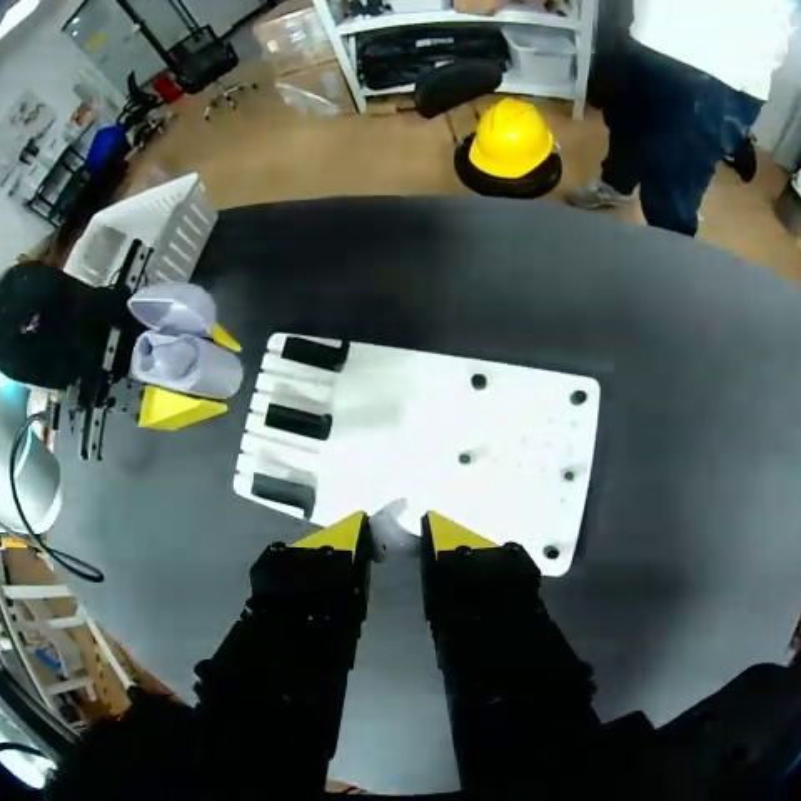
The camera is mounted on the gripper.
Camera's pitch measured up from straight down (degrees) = 17
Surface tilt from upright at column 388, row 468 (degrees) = 89
